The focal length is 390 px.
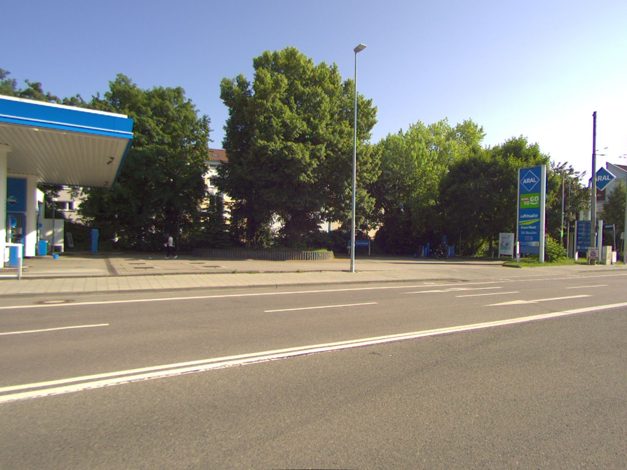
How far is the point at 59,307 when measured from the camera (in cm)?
802

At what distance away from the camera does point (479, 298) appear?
388 inches

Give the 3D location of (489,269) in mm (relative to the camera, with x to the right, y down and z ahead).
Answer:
(9593, 1808, 21000)

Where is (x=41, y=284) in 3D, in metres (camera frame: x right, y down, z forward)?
(-7.62, 1.33, 10.86)

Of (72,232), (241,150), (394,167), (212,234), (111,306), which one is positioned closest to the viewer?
(111,306)

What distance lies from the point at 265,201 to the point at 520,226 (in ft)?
63.0

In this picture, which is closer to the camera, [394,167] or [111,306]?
[111,306]

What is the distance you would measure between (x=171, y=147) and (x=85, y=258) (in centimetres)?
1720

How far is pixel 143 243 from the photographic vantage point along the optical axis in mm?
35360

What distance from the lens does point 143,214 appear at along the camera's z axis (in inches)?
1342

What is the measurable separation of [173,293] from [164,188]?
26.5m

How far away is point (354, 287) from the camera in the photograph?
12.1 meters

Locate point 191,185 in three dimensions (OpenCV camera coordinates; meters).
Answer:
(-11.21, -4.35, 35.59)

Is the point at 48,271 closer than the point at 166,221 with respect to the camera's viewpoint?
Yes

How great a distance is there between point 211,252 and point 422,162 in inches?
953

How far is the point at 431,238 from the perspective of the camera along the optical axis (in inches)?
1803

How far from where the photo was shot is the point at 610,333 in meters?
6.33

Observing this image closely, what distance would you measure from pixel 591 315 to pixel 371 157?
23.4 metres

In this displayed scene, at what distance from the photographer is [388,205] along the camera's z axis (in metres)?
47.6

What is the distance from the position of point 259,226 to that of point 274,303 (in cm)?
3313

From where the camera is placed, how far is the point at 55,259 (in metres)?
19.5

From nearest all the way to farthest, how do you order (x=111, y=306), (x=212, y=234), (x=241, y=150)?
(x=111, y=306), (x=241, y=150), (x=212, y=234)

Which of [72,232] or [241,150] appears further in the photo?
[72,232]
